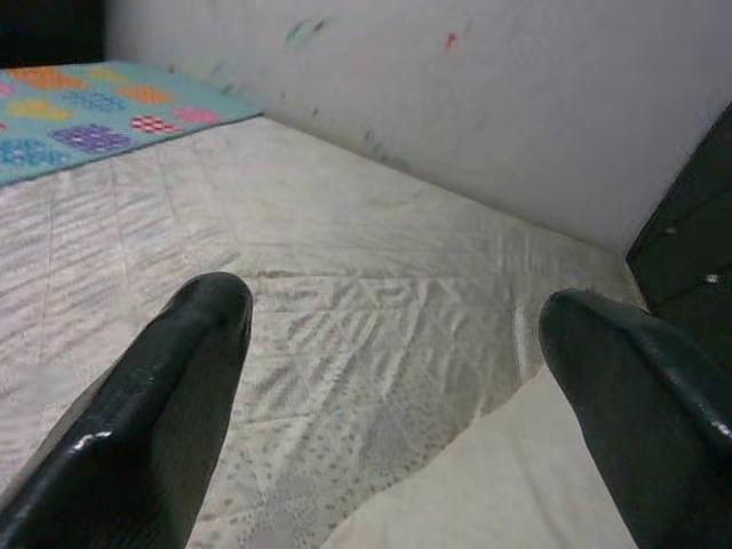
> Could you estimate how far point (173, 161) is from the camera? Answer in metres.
1.005
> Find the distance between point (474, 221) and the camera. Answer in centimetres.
121.0
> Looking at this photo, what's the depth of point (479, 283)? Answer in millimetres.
947
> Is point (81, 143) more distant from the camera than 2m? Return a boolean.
False
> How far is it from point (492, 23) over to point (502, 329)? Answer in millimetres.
809
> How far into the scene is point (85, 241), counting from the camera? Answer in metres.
0.699
